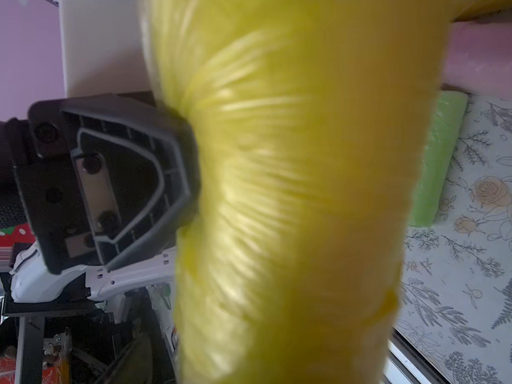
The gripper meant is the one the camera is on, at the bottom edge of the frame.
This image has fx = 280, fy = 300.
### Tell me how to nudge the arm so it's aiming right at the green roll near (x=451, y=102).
0.222 m to the right, then 0.040 m up

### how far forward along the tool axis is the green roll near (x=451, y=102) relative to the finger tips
0.242 m

